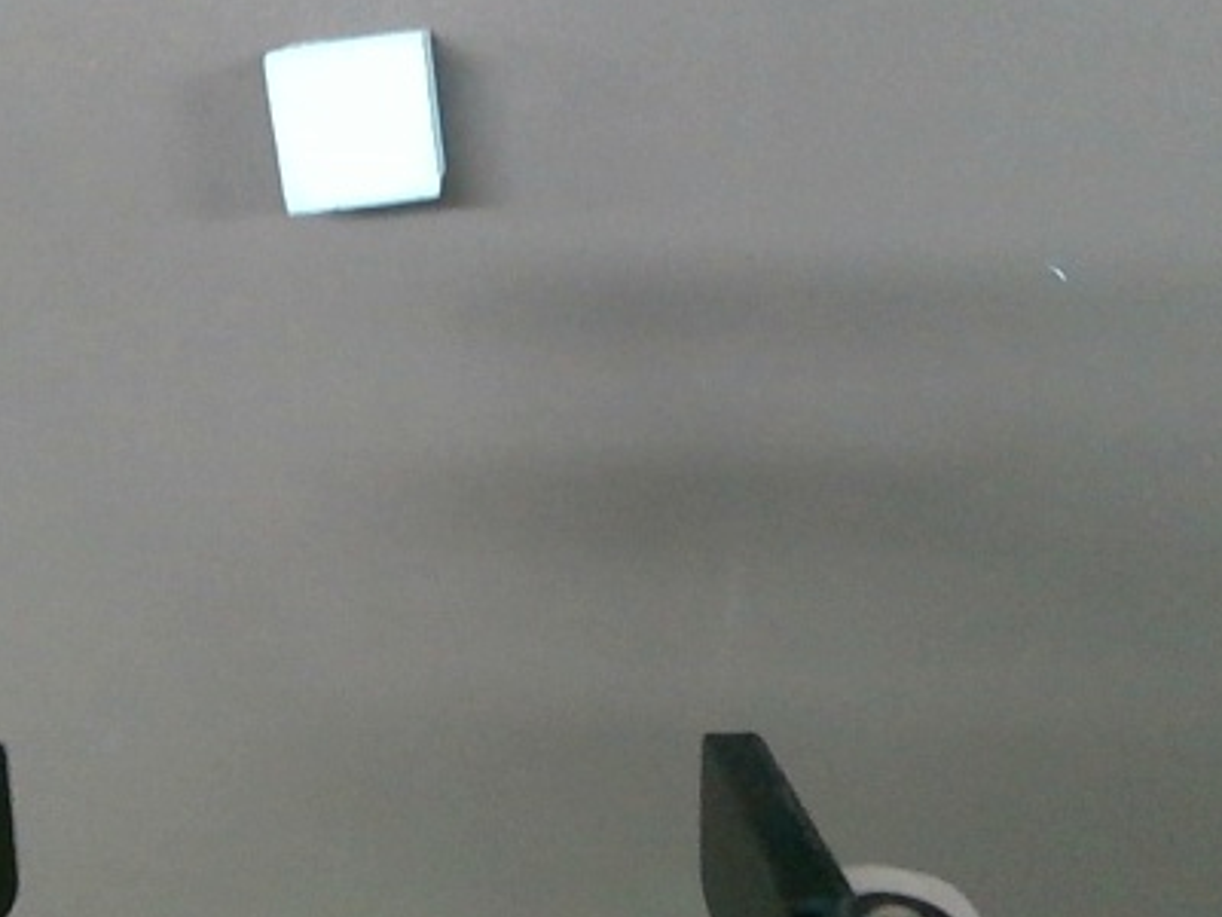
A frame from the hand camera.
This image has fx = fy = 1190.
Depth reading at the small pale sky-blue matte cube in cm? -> 46.5
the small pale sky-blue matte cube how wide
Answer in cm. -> 6.5
